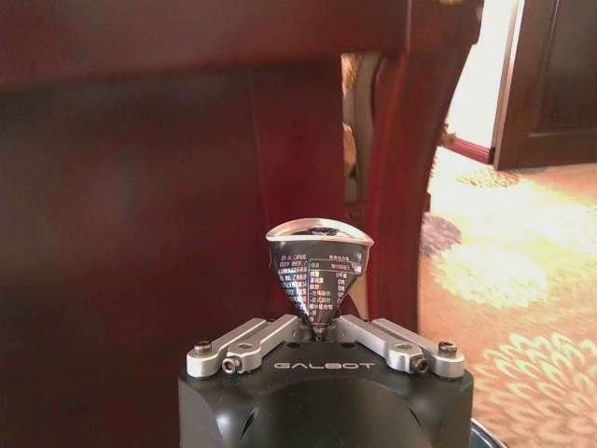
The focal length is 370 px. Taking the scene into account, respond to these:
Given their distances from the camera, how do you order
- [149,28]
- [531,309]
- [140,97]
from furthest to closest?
1. [531,309]
2. [140,97]
3. [149,28]

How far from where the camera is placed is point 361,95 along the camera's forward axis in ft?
3.579

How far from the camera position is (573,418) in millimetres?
683

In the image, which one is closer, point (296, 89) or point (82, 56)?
point (82, 56)

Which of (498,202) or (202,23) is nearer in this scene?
(202,23)

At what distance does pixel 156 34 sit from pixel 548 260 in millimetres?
1269

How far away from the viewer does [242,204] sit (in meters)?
0.800

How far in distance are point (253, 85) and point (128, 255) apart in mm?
451

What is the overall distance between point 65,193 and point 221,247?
332mm

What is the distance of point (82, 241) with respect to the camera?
2.512 ft

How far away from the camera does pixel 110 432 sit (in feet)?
2.242

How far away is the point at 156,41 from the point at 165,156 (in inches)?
19.21

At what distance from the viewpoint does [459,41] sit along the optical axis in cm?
31.8

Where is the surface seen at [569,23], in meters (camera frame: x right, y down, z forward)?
(1.183, -0.871, 1.562)

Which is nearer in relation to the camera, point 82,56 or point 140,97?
point 82,56

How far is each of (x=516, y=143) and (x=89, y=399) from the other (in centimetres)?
200.5

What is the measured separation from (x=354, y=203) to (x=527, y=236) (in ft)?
2.042

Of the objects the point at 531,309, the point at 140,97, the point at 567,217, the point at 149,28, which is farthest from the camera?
the point at 567,217

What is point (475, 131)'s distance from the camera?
2024mm

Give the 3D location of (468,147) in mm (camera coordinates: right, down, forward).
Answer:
(995, -452, 2078)

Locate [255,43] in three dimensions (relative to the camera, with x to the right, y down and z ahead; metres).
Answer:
(-0.031, -0.142, 0.283)

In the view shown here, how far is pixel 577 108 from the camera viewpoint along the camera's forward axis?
1.720 meters

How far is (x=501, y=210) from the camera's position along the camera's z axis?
1468 mm
